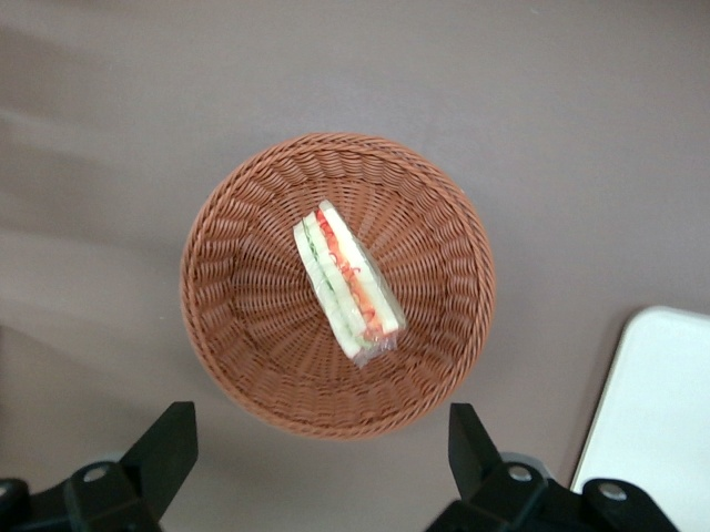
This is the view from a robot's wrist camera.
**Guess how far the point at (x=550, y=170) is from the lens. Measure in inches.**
17.2 in

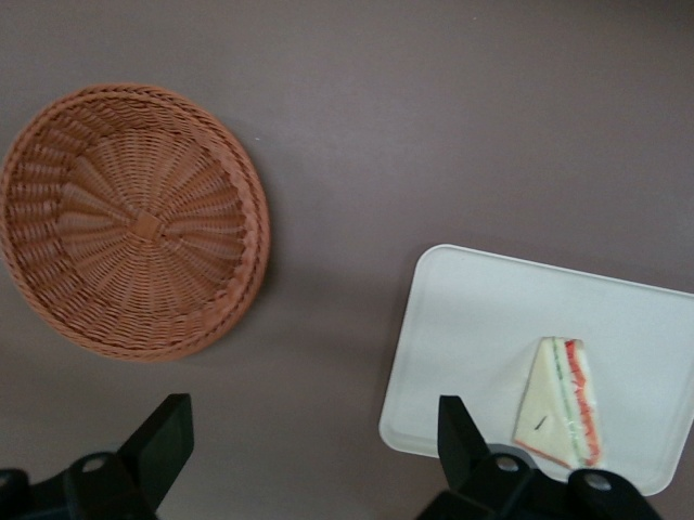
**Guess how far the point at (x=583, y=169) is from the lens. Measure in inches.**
18.8 in

